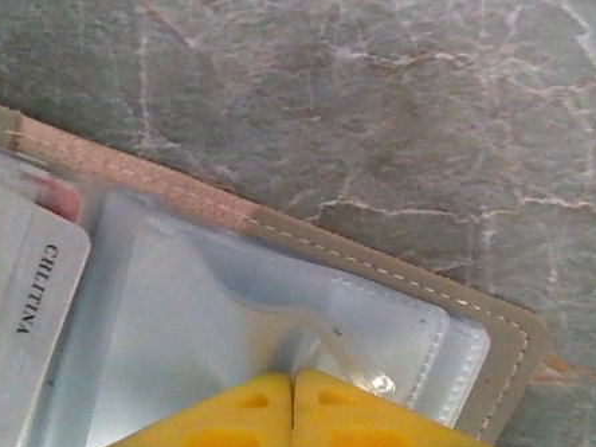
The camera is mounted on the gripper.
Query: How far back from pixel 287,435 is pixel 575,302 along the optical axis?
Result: 26mm
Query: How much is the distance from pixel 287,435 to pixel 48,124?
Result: 68mm
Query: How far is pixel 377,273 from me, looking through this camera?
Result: 97mm
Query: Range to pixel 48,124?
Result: 95mm
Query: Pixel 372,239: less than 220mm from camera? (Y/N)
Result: Y
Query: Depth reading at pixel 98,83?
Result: 92mm
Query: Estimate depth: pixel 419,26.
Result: 85mm
